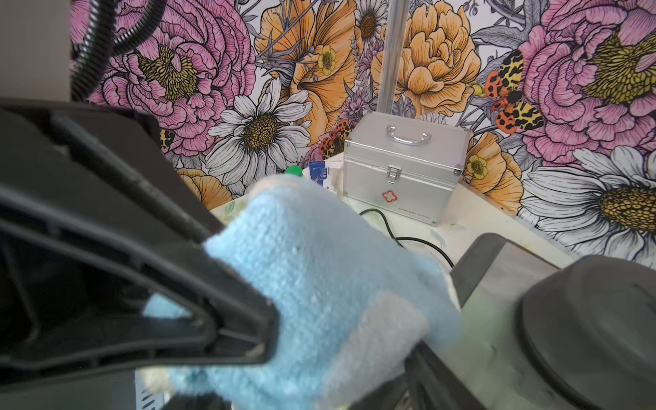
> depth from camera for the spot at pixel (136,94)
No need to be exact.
45 cm.
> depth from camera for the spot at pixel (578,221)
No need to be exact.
49 cm.
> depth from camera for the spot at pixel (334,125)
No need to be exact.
74 cm.
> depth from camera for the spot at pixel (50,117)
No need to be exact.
6 cm.
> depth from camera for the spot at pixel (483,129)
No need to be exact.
58 cm.
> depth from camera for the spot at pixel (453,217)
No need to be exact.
58 cm.
